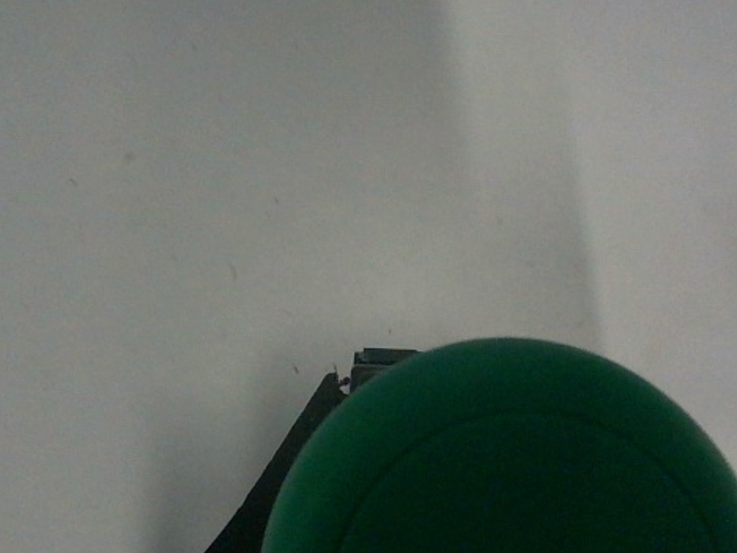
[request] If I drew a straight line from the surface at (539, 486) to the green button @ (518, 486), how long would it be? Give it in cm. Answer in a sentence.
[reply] The vector from the surface at (539, 486) to the green button @ (518, 486) has a length of 0.2 centimeters.
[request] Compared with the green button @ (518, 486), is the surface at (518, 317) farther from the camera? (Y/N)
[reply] Y
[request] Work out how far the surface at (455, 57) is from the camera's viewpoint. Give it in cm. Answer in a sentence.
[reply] The z-distance from the camera to the surface at (455, 57) is 15.1 centimeters.
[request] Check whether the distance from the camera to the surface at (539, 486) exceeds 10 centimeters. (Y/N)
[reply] N
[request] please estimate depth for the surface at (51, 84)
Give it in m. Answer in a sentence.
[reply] The z-distance from the camera to the surface at (51, 84) is 0.148 meters.
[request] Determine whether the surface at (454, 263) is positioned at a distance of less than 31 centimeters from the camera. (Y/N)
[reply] Y
